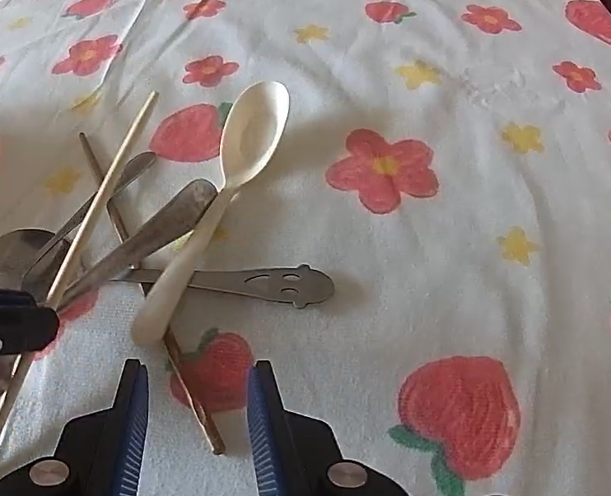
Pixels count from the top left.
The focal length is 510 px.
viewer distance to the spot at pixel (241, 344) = 7.8 in
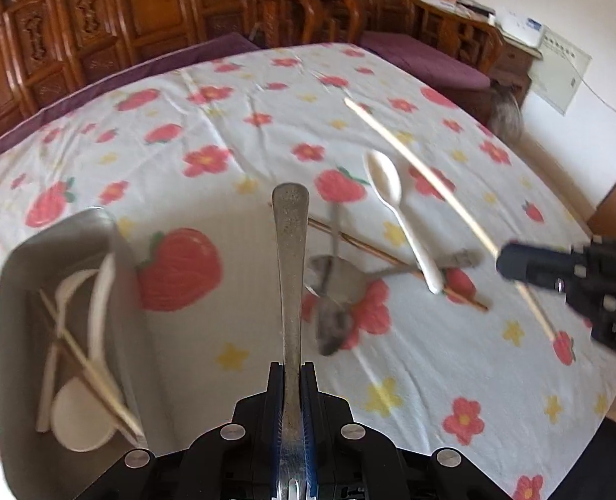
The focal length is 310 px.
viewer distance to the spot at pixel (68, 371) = 6.7 in
